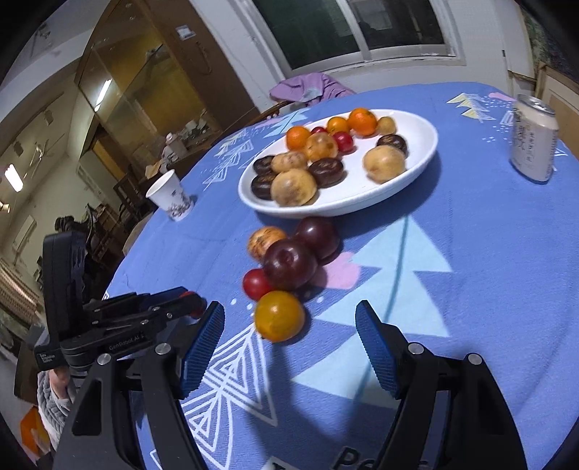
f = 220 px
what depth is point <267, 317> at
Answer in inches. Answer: 5.8 in
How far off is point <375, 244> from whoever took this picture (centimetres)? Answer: 18.3 cm
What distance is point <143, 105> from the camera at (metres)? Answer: 1.077 m
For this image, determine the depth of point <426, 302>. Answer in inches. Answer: 5.3 in
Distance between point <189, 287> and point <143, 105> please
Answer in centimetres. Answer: 161.7 cm
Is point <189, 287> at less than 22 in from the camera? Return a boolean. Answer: true
